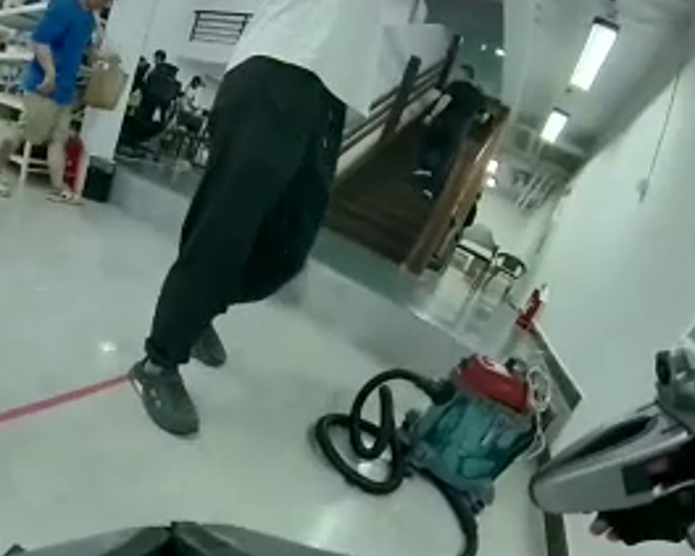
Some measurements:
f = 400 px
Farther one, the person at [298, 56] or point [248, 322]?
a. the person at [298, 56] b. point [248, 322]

b

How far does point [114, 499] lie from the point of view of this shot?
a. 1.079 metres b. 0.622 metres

b

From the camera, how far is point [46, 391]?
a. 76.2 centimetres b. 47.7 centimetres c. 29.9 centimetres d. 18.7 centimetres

a

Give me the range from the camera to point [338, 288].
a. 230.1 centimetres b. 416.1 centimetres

a

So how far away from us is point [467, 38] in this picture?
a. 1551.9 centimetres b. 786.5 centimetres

b

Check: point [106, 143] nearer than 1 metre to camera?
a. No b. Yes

a

